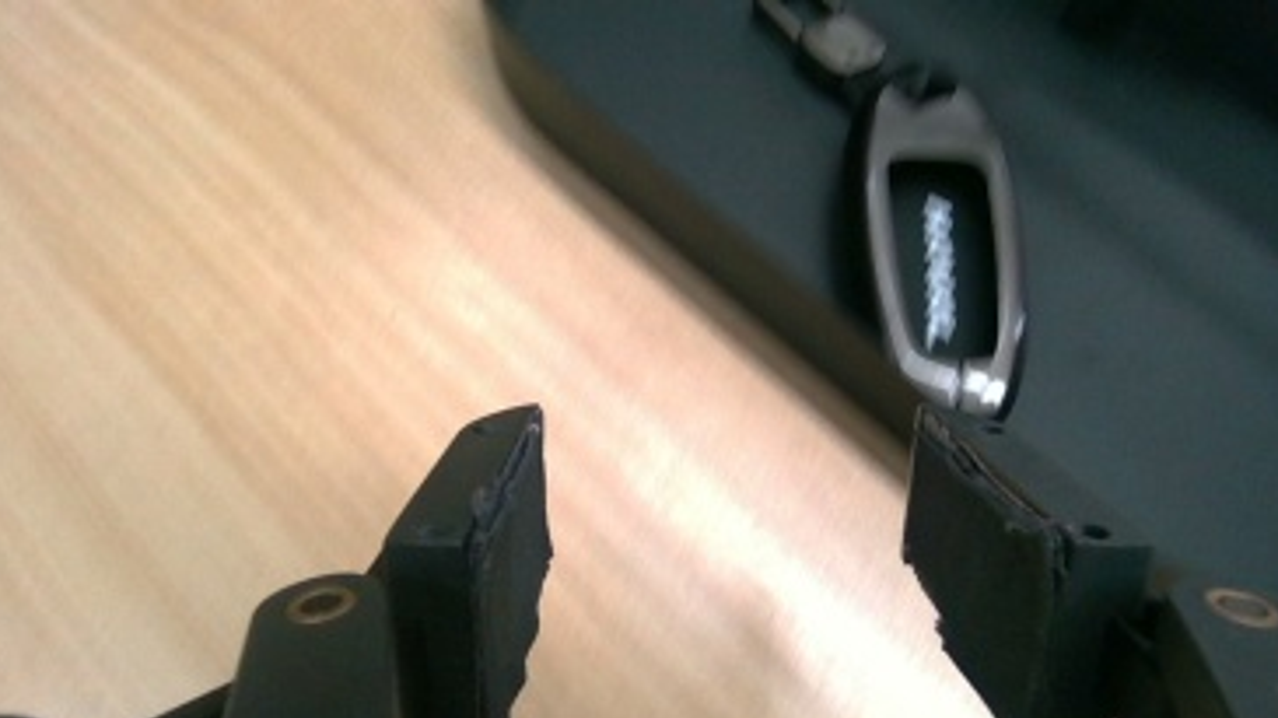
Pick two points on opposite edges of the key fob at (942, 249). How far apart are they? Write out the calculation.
Real size ~ 3.6 cm
Endpoints: (870, 264), (1014, 235)
Size in pixels = sqrt((1014 - 870)**2 + (264 - 235)**2) = 147 px
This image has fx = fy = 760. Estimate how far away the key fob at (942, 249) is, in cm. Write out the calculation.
Distance from the camera = focal length * real size / size in pixels = 760 * 3.6 / 147 = 18.6 cm
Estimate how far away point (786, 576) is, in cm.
16.5
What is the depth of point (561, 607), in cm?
16.1
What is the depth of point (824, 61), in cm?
20.9
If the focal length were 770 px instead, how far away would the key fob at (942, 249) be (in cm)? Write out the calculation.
Distance from the camera = focal length * real size / size in pixels = 770 * 3.6 / 147 = 18.9 cm
